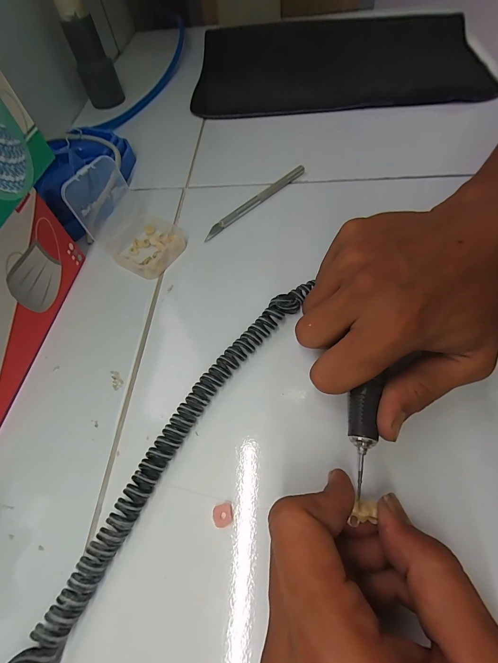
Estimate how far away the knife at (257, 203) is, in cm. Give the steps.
Opposite edges: (206, 236), (304, 167)
True size across the line of sight ≈ 12.1 cm
Size in the image = √((304 − 206)² + (236 − 167)²) = 120 px
Focal length ≈ 310 px
Distance from the camera = focal length × true size / size in the image = 310 × 12.1 / 120 = 31.3 cm
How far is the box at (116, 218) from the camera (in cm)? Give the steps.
Opposite edges: (76, 172), (168, 267)
True size across the line of sight ≈ 11.6 cm
Size in the image = √((168 − 76)² + (267 − 172)²) = 132 px
Distance from the camera = focal length × true size / size in the image = 310 × 11.6 / 132 = 27.2 cm
